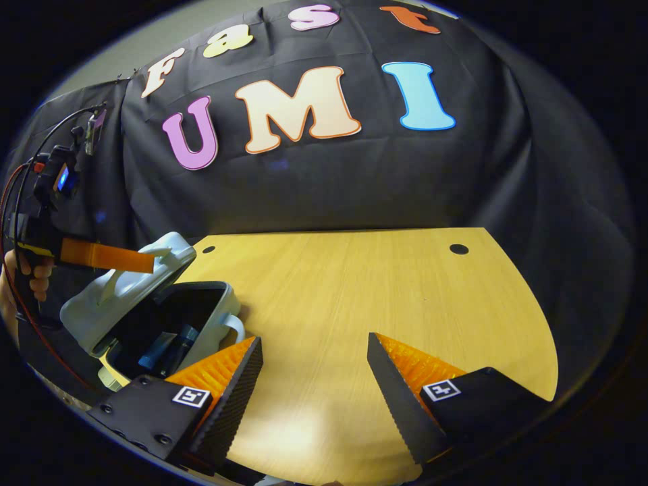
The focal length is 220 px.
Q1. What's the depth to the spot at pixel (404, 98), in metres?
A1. 0.496 metres

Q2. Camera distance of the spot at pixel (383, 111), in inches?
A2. 21.0 inches

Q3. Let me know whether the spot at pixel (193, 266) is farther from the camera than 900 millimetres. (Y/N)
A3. N

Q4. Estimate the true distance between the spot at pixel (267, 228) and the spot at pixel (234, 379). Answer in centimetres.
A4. 74.5 centimetres

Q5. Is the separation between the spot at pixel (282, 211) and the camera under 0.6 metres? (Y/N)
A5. N

